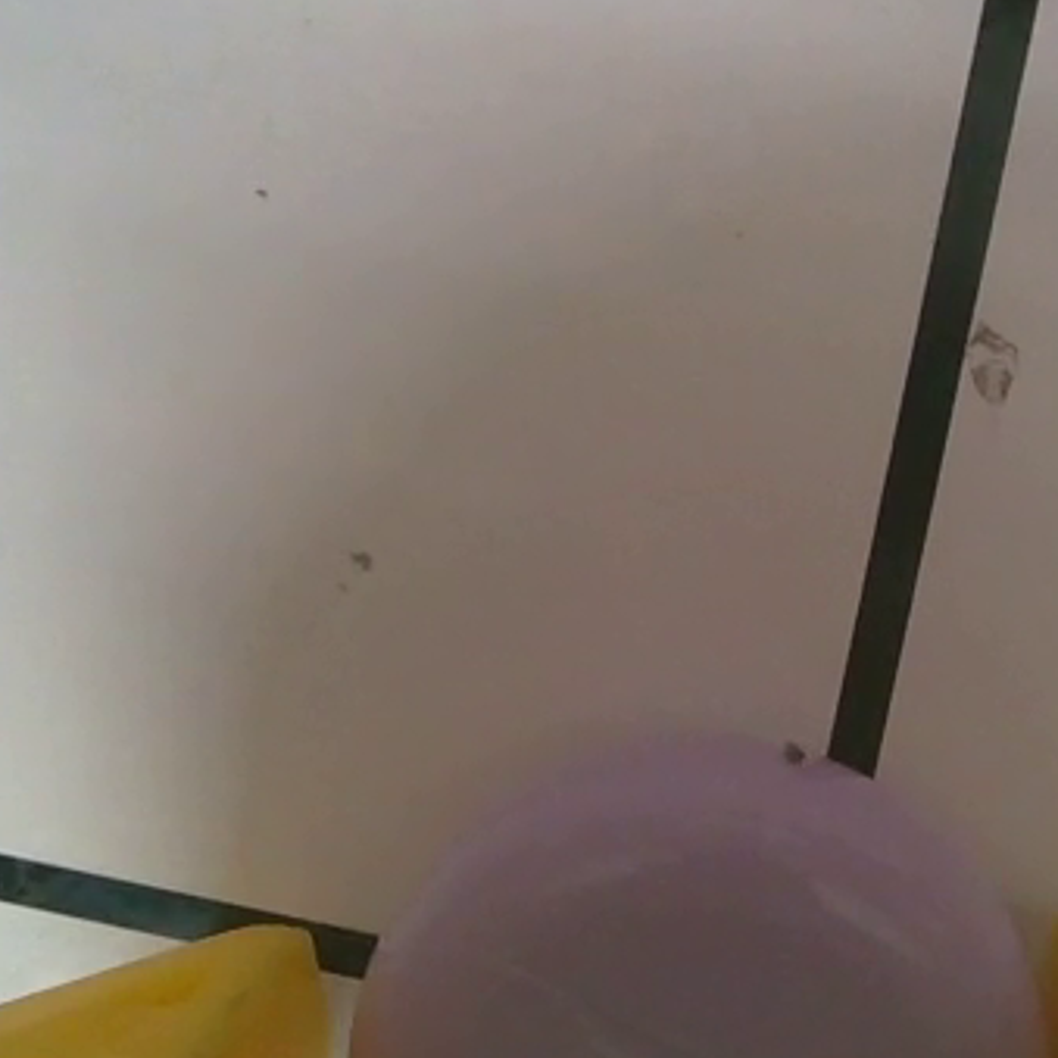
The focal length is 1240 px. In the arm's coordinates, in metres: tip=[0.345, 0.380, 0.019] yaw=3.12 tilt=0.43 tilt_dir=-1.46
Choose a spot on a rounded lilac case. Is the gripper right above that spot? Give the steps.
Rounded lilac case: at (700, 1018)
Spot straight below the gripper: (678, 985)
Gap right in the image ≈ 0.002 m
Gap up in the image ≈ 0.003 m
Image right, in the arm's axes = (cos(yaw), sin(yaw)) = (cos(3.12), sin(3.12)) = (-1.000, 0.022)
Image up, in the arm's axes = (-sin(yaw), cos(yaw)) = (-0.022, -1.000)
Move = gap right * image right + gap up * image up = 0.002 * (-1.000, 0.022) + 0.003 * (-0.022, -1.000) = (-0.002, -0.003) m
New position = tip + move = (0.345, 0.380) + (-0.002, -0.003) = (0.343, 0.377) m
Distance to move = sqrt((-0.002)^2 + (-0.003)^2) = 0.004 m
Lined up (within 0.02 m)? 0.004 < 0.02, so yes
